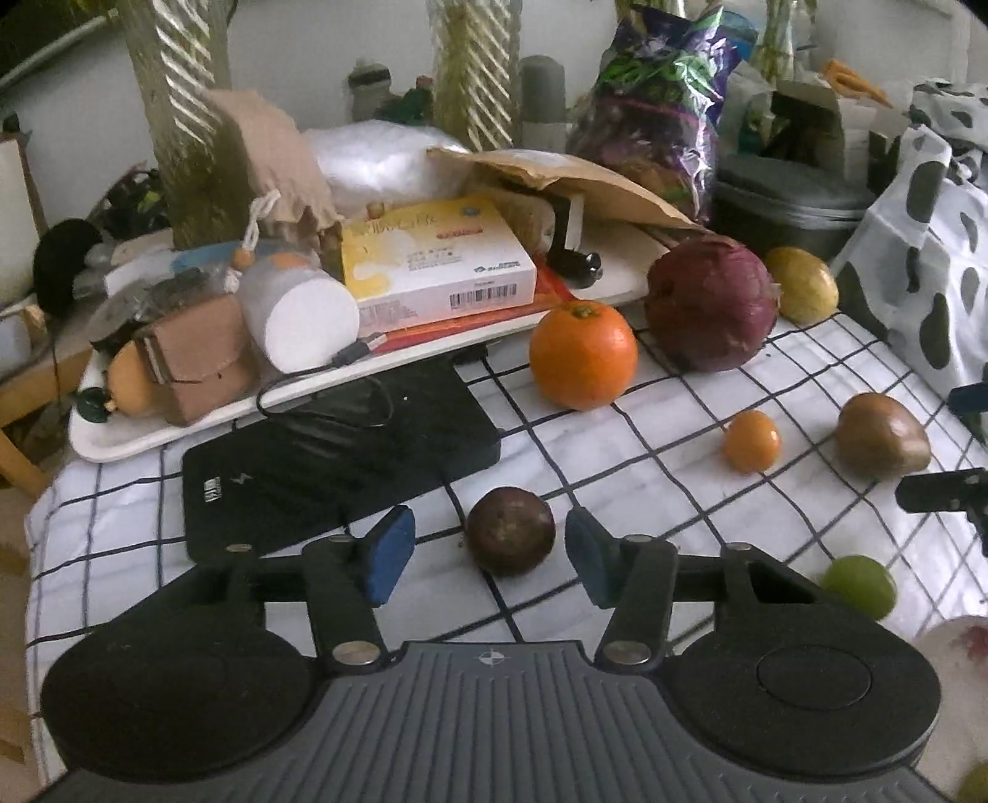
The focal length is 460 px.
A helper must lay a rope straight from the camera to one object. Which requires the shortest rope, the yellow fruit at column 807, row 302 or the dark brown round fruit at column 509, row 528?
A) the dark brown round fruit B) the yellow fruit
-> A) the dark brown round fruit
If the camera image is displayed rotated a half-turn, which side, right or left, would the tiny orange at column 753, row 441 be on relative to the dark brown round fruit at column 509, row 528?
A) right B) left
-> B) left
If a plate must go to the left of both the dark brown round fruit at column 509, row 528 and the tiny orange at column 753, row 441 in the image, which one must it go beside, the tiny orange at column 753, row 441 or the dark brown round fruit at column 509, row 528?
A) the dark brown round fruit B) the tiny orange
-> A) the dark brown round fruit
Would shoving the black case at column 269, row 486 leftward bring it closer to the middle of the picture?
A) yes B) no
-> B) no
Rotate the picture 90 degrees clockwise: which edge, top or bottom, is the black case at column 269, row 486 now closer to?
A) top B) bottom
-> A) top
